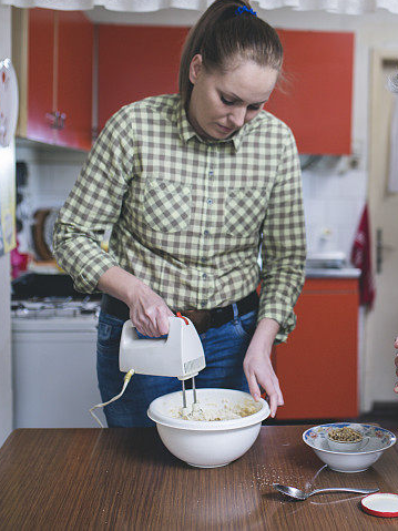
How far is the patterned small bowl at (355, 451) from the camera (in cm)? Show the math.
Edge pixels: (302, 439), (397, 439)
True span parallel to the image plane ≈ 17.0 cm
Span in pixels = 397 - 302 = 95 px
Focal length ≈ 680 px
Depth = focal length * true span / span in pixels = 680 * 17.0 / 95 = 121.7 cm
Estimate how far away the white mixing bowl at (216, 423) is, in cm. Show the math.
Edge pixels: (147, 414), (269, 414)
True span parallel to the image plane ≈ 21.1 cm
Span in pixels = 269 - 147 = 122 px
Depth = focal length * true span / span in pixels = 680 * 21.1 / 122 = 117.6 cm
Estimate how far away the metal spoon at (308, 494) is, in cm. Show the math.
Edge pixels: (273, 486), (377, 491)
True span parallel to the image plane ≈ 16.7 cm
Span in pixels = sqrt((377 - 273)^2 + (491 - 486)^2) = 104 px
Depth = focal length * true span / span in pixels = 680 * 16.7 / 104 = 109.2 cm
